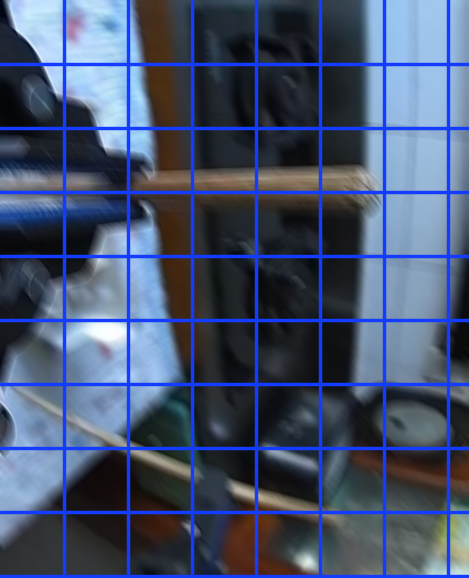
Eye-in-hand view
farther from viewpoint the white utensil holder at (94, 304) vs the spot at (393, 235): the spot at (393, 235)
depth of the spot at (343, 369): 1376 millimetres
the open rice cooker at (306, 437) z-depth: 1070 millimetres
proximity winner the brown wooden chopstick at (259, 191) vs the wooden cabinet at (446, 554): the brown wooden chopstick
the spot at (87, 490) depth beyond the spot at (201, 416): 306 millimetres
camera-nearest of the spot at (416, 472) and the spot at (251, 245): the spot at (251, 245)
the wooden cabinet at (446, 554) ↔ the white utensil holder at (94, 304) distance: 1139 millimetres
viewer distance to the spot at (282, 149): 942 millimetres
